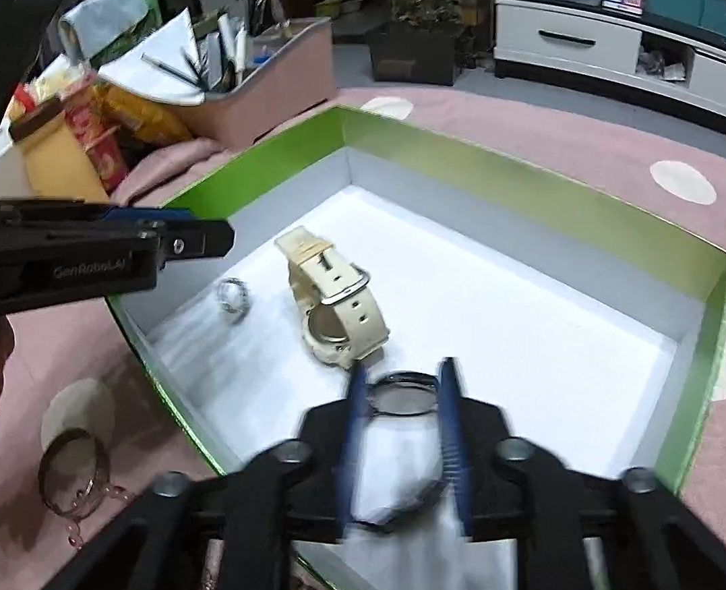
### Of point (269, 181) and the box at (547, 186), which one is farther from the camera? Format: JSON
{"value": "point (269, 181)"}

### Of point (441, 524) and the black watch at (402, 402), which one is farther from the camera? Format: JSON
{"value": "black watch at (402, 402)"}

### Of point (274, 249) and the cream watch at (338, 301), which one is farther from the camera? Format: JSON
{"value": "point (274, 249)"}

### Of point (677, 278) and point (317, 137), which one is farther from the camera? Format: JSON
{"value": "point (317, 137)"}

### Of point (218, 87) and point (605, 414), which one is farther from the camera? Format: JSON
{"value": "point (218, 87)"}

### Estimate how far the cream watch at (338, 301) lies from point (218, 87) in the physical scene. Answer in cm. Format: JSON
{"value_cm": 34.1}

